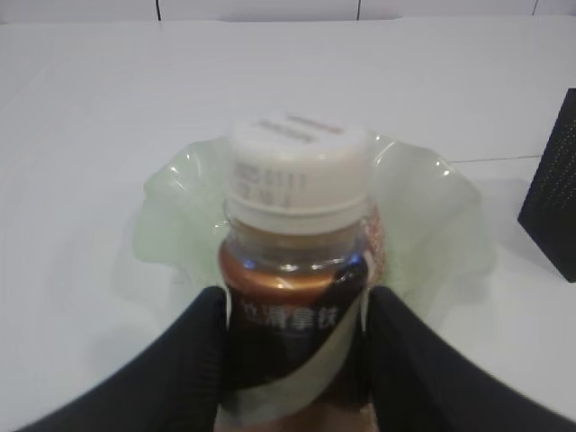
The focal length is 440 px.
camera range to the coffee located at (297, 271) - 10.0 cm.
the spot at pixel (206, 68) depth value - 65.0 cm.
distance from camera to the spot at pixel (333, 265) - 10.2 cm.
camera range to the spot at pixel (85, 196) - 37.2 cm.
